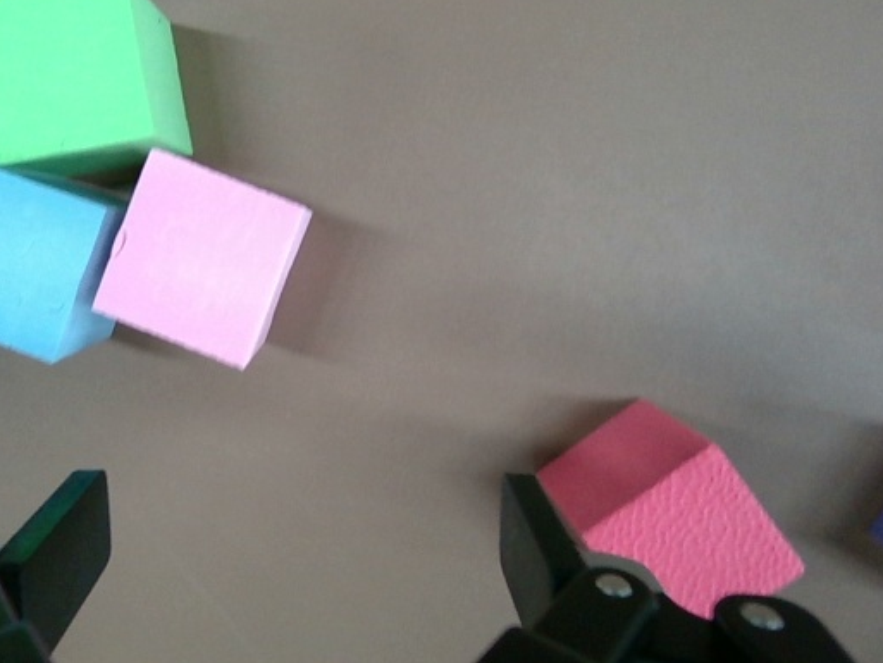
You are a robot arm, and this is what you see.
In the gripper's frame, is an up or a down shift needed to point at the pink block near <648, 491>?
down
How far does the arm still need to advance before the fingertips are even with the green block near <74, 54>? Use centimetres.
8.1
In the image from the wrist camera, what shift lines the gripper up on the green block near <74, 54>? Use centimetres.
8.6 to the left, 12.8 up
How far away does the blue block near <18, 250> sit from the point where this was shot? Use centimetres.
24.1
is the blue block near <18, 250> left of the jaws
Yes.
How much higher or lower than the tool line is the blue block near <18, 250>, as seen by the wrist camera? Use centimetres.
5.8 up
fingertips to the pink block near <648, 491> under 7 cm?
No.
